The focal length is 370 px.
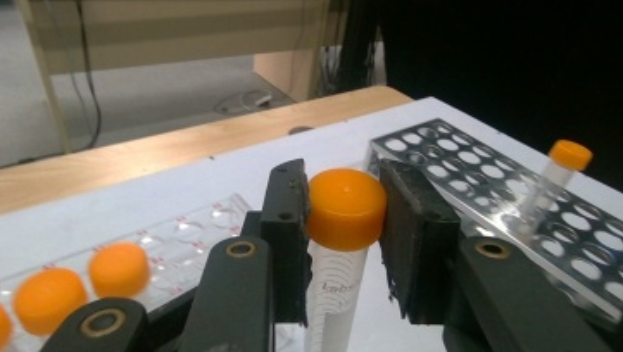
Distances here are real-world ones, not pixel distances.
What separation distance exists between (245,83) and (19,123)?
1.120 m

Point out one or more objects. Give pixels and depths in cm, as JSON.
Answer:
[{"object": "orange-capped tube", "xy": [344, 238], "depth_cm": 9.3}]

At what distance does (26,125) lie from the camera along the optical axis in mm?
1607

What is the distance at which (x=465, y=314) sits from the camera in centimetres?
7.3

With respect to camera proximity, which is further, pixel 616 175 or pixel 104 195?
pixel 616 175

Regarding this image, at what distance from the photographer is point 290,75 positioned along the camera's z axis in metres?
1.953

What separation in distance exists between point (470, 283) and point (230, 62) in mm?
2529

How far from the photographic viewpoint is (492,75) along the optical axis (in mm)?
1178

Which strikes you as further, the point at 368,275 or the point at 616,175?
the point at 616,175

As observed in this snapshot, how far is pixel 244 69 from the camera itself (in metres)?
2.361

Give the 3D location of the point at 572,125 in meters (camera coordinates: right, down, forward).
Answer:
(0.707, -0.138, 1.030)

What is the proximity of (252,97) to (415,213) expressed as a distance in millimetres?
2048

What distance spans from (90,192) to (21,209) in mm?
65

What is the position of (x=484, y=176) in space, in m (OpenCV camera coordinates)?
(0.142, 0.001, 0.310)

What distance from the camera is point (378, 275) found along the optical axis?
0.306m

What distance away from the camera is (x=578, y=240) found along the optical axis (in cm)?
26.0

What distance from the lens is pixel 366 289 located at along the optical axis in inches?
11.57

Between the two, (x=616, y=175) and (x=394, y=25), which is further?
(x=394, y=25)
